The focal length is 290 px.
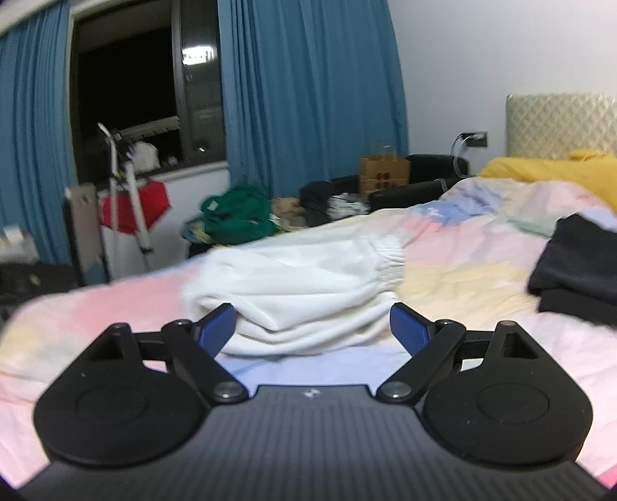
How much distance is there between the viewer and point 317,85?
6.124ft

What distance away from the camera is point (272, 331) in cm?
34.0

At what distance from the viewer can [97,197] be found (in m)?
1.206

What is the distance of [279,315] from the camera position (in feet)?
1.111

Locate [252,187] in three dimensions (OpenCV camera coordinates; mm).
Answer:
(-385, -348, 1778)

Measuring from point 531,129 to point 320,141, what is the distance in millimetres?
1442

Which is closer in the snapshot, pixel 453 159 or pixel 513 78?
pixel 513 78

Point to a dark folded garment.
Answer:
[579, 262]

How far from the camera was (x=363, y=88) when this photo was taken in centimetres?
202.7

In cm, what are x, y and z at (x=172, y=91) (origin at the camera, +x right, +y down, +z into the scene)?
(-105.5, -113.9, 175.7)

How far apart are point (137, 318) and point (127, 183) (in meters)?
1.027

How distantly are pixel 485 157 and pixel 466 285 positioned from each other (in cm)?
137.3

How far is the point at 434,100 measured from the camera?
177.3 centimetres

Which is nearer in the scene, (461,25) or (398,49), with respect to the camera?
(461,25)

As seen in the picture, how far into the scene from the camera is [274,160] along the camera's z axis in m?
1.926

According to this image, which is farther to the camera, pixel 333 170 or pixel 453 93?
pixel 333 170

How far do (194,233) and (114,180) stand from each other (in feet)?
1.967

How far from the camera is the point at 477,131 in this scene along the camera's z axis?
146.9cm
